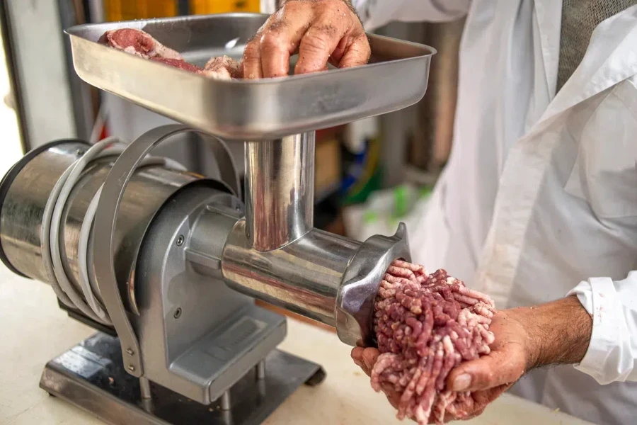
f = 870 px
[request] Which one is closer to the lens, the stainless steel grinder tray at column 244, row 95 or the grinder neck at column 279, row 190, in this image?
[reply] stainless steel grinder tray
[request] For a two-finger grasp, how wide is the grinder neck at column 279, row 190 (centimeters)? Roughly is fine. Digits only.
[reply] 7
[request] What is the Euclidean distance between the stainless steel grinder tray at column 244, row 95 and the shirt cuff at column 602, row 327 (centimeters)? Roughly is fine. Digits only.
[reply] 49
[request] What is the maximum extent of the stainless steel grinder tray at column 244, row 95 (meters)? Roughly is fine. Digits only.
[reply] 0.32
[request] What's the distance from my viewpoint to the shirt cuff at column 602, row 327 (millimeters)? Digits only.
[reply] 948
